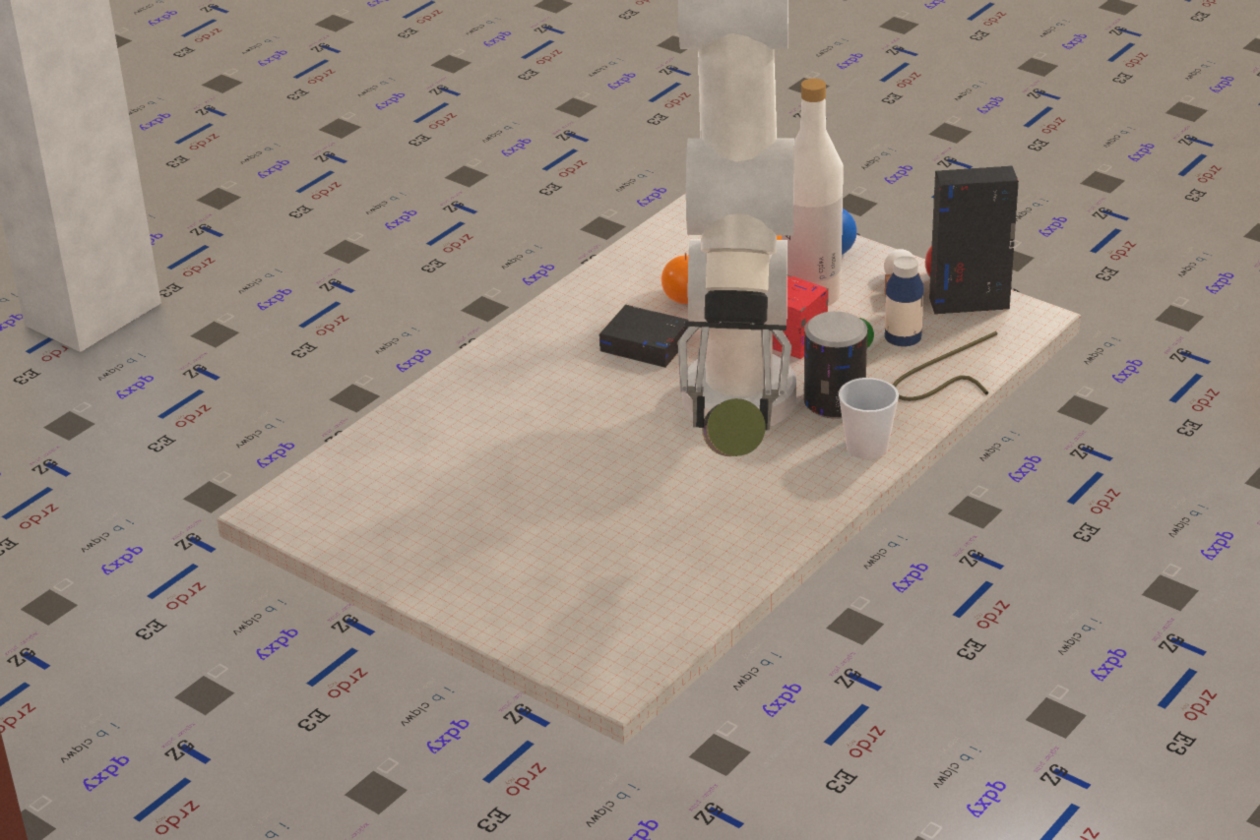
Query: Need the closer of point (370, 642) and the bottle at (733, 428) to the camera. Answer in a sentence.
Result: The closer one is the bottle at (733, 428).
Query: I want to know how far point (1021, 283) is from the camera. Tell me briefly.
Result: Approximately 4.48 m.
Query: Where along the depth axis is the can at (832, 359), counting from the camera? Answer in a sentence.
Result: The can at (832, 359) sits about 2.85 m away.
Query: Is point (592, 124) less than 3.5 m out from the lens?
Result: no
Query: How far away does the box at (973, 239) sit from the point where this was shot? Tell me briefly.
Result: About 3.02 m from the camera.
